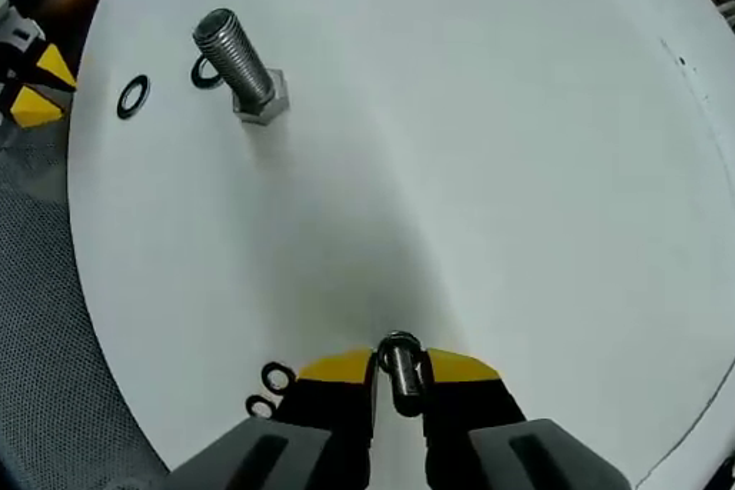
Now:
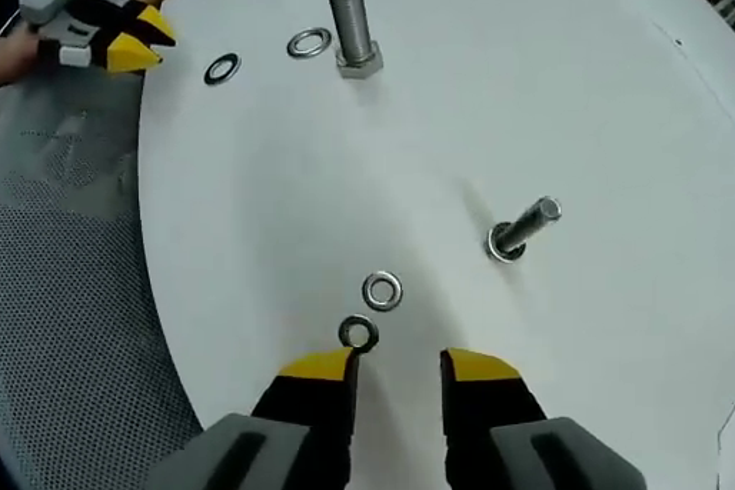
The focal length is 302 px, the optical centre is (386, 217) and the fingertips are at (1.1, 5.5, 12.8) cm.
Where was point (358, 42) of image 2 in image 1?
[250, 85]
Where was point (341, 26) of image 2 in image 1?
[224, 71]
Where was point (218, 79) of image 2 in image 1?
[129, 110]
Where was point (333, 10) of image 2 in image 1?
[211, 55]
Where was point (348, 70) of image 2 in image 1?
[244, 115]
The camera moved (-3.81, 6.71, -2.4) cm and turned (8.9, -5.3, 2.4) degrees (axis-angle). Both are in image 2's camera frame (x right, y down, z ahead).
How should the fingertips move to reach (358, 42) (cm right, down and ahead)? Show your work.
In image 1: (250, 85)
Lens distortion: too large to triangulate
Depth ≈ 16.1 cm
Right of the camera ≈ -1.7 cm
Down from the camera ≈ -10.7 cm
Offset = (right, down, depth) − fingertips = (-1.7, -10.7, 16.1) − (1.1, 5.5, 12.8) = (-2.8, -16.2, 3.3) cm
If I closed now, would that point be between the fingertips? no
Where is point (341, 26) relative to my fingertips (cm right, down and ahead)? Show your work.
In image 1: (224, 71)
Lens distortion: too large to triangulate
Depth ≈ 15.0 cm
Right of the camera ≈ -2.6 cm
Down from the camera ≈ -11.3 cm
Offset = (right, down, depth) − fingertips = (-2.6, -11.3, 15.0) − (1.1, 5.5, 12.8) = (-3.7, -16.8, 2.2) cm
If I closed now, would that point be between the fingertips? no
